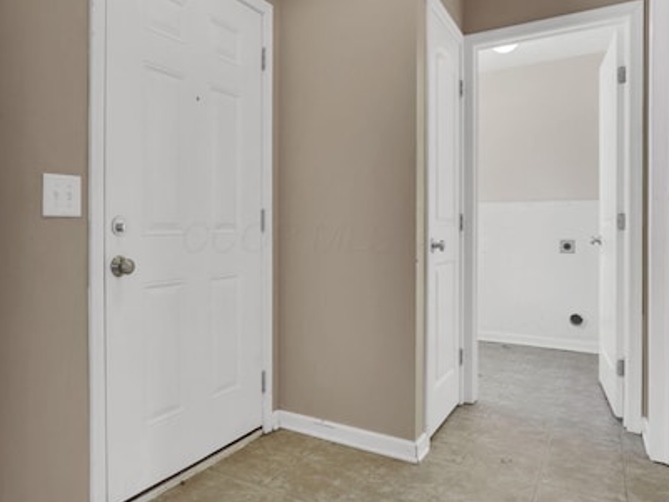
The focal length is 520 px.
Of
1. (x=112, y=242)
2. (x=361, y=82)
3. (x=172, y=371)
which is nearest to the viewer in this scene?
(x=112, y=242)

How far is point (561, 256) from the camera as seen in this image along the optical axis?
174 inches

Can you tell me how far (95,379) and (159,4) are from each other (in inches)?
53.7

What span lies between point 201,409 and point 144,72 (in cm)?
135

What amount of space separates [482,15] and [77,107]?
231cm

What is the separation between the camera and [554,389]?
3.35 meters

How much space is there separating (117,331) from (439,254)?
1.56 meters

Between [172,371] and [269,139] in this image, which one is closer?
[172,371]

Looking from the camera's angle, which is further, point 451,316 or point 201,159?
point 451,316

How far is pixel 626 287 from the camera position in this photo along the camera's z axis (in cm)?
273

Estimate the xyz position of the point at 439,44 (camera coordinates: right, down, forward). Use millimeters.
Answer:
(503, -1012, 2552)

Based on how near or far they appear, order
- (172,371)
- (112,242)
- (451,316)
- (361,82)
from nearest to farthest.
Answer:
(112,242), (172,371), (361,82), (451,316)

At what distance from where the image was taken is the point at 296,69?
2.50 meters

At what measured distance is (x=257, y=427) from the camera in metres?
2.48

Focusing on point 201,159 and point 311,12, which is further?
point 311,12

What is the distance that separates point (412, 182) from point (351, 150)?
0.34 meters

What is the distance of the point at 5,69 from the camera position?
1.33m

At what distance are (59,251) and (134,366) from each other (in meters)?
0.52

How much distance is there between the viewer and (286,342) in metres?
2.58

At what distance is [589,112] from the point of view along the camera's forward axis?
4.35 m

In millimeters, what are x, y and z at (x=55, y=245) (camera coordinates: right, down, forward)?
(-840, -15, 1480)

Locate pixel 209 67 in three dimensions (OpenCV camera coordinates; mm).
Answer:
(-531, -772, 2109)

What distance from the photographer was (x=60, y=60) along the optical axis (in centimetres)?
148
